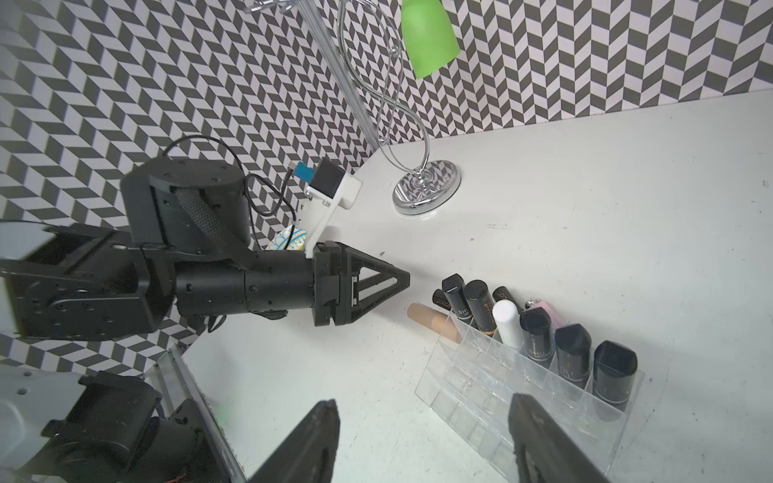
1. What is the current distance between the fingertips and the organizer @ (482, 401)?
(A) 19.7 centimeters (B) 12.9 centimeters
A
